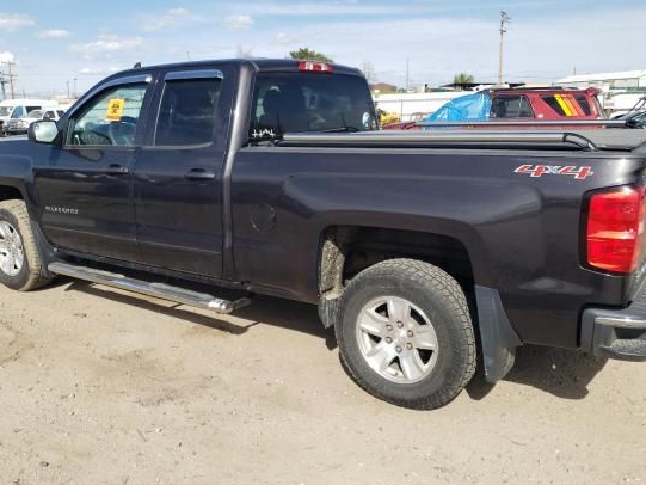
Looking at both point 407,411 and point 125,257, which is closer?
point 407,411

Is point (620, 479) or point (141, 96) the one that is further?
point (141, 96)

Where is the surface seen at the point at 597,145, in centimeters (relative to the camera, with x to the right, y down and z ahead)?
(128, -45, 284)

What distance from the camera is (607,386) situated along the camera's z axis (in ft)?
12.0

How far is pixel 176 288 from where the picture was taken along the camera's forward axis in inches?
172

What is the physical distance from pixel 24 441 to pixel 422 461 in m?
2.05

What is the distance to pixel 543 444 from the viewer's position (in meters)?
3.09

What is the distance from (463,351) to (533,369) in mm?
995

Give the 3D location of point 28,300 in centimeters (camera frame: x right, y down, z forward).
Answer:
(-263, 52, 550)

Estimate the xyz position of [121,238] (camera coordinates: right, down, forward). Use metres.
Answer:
(-1.51, -0.03, 4.60)

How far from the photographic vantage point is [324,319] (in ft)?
12.3

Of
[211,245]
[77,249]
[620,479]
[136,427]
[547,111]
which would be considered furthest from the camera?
[547,111]

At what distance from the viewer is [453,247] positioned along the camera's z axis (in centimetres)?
338

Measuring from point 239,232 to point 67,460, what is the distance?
1.58m

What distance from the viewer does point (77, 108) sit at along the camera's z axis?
486 cm

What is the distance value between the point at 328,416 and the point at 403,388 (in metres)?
0.44

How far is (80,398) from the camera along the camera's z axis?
3.69 meters

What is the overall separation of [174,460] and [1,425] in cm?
109

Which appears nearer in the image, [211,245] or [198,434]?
[198,434]

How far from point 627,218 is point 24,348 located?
4.00 metres

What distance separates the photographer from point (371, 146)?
347 cm

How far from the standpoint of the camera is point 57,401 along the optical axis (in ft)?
12.0

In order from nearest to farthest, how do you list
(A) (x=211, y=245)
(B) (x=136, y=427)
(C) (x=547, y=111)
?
(B) (x=136, y=427) → (A) (x=211, y=245) → (C) (x=547, y=111)
